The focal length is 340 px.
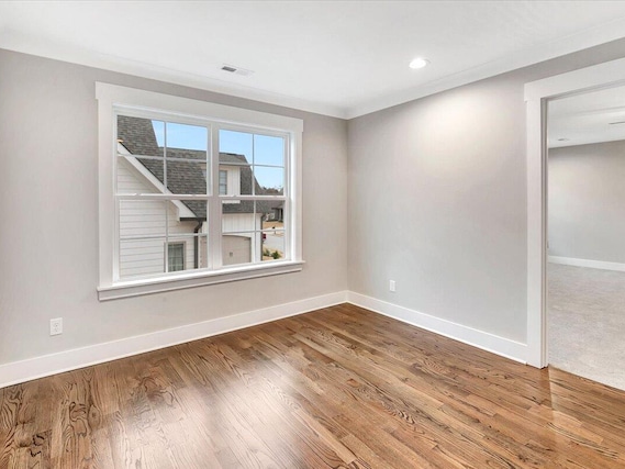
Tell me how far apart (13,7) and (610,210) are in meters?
9.10

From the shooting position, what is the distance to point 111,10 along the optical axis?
2.04 m

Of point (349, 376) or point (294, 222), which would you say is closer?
point (349, 376)

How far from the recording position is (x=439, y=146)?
335 cm

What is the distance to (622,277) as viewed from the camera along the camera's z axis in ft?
19.9

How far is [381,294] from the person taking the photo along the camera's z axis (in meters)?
4.05

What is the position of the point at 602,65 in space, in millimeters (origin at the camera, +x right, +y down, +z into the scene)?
(1970, -1151, 2345)

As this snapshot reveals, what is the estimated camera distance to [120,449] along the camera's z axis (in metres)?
1.75

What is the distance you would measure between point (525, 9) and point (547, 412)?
8.19 ft

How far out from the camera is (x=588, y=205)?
279 inches

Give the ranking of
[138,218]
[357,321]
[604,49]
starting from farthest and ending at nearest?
[357,321] > [138,218] > [604,49]

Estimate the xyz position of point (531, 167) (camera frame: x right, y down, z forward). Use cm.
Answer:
(172, -53, 271)

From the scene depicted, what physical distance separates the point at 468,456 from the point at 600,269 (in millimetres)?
7108

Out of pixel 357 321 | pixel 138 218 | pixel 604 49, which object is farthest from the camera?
pixel 357 321

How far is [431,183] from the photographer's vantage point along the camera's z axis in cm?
346

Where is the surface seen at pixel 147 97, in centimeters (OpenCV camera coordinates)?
(-143, -119, 286)

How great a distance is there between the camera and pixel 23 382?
7.82 feet

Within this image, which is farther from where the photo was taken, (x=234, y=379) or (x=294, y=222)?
(x=294, y=222)

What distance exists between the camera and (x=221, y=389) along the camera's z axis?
7.71 feet

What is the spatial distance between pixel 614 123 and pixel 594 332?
12.2 ft

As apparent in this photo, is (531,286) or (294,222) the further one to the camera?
(294,222)

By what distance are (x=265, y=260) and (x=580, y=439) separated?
116 inches

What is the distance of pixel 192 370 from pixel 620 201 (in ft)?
26.7
